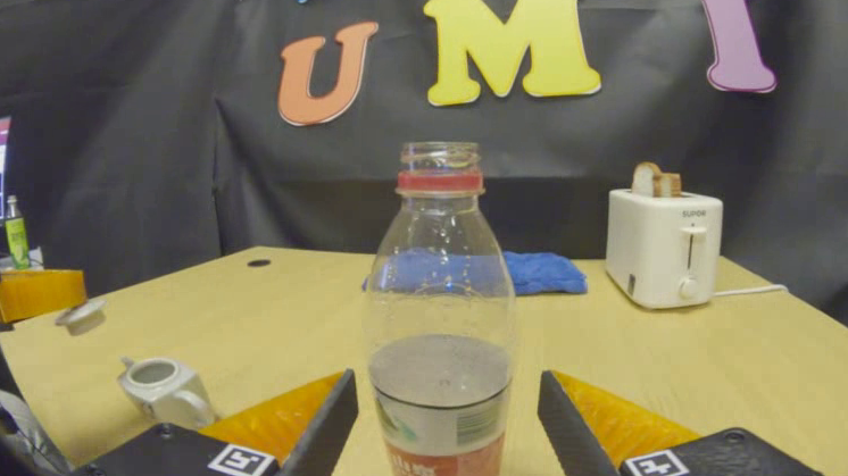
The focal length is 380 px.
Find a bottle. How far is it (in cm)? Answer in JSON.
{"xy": [439, 285], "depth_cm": 13.8}
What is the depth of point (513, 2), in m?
0.655
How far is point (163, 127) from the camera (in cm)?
84.2
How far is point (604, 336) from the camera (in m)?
0.404
